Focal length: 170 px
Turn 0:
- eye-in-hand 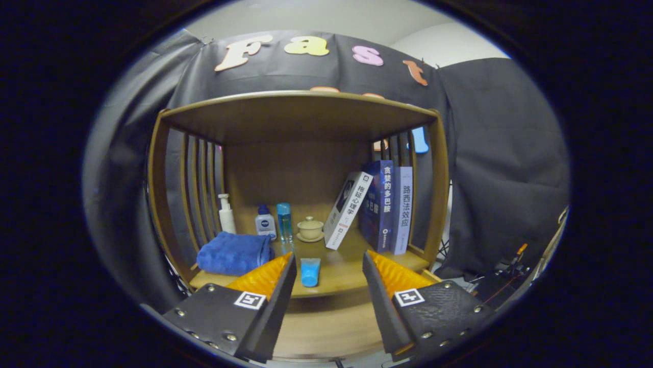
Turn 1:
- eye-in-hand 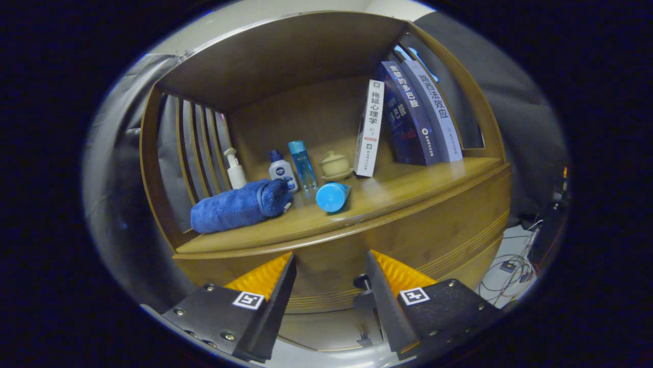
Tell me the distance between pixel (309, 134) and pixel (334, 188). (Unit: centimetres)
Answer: 36.0
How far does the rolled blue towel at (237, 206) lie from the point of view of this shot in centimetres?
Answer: 20.8
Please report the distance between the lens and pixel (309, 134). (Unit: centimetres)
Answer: 47.1
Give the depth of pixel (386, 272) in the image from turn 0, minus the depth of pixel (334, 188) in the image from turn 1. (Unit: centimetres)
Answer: -6.9
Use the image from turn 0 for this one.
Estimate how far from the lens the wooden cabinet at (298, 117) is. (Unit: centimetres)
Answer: 31.9
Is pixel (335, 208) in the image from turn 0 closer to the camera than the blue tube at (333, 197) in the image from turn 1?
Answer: No.
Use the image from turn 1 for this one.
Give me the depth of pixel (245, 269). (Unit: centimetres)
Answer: 14.5
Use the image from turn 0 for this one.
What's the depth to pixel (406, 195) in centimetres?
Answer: 35.9
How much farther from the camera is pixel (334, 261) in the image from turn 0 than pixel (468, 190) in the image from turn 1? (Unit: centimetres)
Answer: 23.8
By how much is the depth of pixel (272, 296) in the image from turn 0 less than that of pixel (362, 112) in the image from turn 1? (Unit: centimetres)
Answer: 32.8
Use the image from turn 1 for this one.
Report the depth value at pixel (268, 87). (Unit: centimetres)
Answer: 38.2
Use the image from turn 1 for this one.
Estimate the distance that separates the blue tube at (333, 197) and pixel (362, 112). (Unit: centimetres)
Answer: 34.9
